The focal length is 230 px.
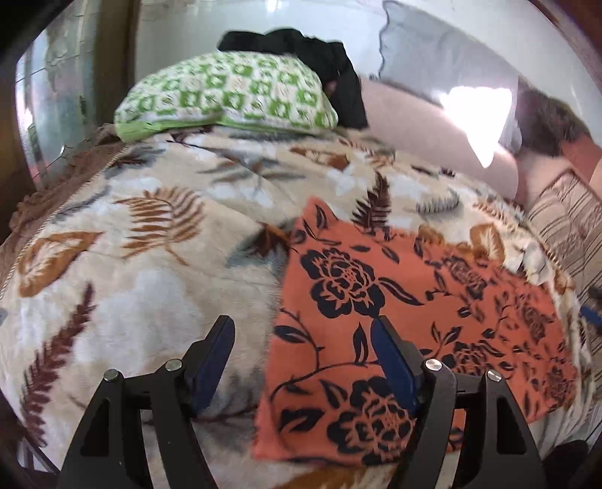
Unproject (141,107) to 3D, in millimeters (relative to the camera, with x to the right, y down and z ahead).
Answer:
(-329, -316, 317)

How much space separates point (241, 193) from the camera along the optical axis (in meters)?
0.305

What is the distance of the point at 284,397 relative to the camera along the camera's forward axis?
12.7cm

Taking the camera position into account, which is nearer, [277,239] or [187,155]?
[277,239]

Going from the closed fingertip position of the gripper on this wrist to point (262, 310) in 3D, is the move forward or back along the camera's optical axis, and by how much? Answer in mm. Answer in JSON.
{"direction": "forward", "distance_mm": 62}

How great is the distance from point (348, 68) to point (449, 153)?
37.9 centimetres

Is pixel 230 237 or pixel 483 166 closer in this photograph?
pixel 230 237

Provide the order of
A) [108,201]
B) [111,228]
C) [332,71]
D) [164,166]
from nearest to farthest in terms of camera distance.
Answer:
1. [111,228]
2. [108,201]
3. [164,166]
4. [332,71]

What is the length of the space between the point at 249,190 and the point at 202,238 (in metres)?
0.112

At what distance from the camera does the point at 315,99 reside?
0.393 m

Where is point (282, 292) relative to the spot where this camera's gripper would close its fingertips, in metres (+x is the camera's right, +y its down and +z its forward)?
(-0.013, -0.008, 0.049)

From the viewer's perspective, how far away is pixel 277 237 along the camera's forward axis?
25.4 cm

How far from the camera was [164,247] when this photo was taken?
0.206 m

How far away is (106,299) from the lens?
0.159 meters

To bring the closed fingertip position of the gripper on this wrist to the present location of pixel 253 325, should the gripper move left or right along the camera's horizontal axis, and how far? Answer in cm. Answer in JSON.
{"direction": "left", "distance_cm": 3.8}

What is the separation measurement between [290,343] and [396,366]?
91 mm

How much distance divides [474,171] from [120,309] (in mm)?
851

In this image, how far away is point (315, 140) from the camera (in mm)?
497

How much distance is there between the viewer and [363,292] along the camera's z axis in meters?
0.195

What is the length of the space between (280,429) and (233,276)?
5.51 inches

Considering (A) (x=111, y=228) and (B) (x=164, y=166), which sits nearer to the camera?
(A) (x=111, y=228)

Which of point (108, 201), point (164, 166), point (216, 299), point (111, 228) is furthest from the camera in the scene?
point (164, 166)

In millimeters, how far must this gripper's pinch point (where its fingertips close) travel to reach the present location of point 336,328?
53

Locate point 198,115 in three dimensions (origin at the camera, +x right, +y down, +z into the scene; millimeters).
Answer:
(-208, -295, 376)

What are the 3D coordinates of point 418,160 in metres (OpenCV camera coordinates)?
(0.333, -0.276, 0.543)

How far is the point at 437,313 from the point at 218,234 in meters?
0.244

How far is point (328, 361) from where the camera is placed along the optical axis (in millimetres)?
153
